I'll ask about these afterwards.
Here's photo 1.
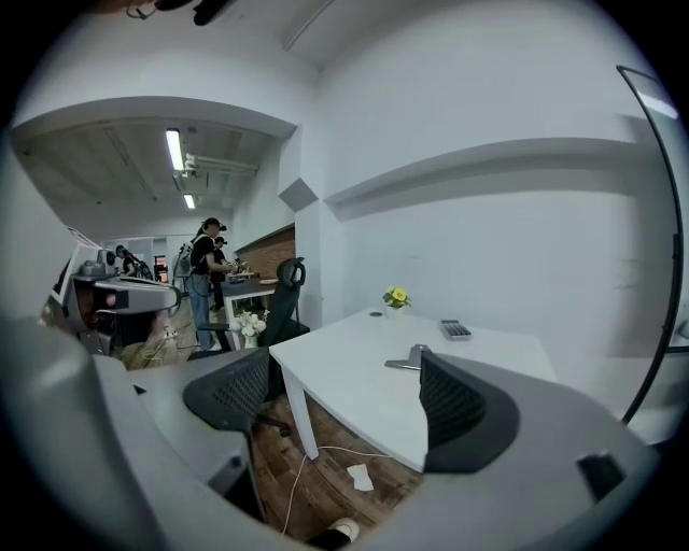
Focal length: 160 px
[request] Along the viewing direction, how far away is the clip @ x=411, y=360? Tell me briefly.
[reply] The depth is 39.0 cm.
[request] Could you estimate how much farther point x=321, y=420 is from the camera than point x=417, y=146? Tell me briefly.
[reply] About 24.9 cm further away.
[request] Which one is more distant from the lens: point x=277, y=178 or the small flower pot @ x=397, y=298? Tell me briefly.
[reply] Point x=277, y=178, by depth.
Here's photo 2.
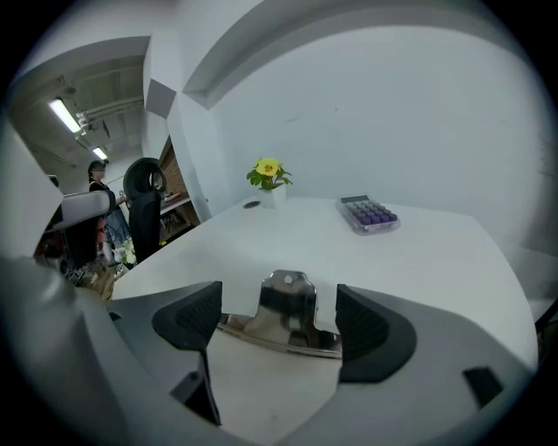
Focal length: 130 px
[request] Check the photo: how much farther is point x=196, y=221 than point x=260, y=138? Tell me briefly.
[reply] Around 155.2 cm, I think.
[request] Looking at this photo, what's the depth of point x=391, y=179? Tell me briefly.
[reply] Around 34.2 cm.
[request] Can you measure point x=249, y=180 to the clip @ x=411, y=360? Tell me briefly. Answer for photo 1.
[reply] Approximately 434.2 cm.
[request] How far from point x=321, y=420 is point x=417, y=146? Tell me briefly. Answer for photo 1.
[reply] Best guess: 163.4 cm.
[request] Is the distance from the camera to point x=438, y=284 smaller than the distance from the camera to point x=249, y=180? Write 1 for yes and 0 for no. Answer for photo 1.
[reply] 1
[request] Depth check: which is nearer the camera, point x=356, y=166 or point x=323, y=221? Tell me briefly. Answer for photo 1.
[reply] Point x=356, y=166 is nearer the lens.
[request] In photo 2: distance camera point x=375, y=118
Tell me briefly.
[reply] That's 28.3 cm.
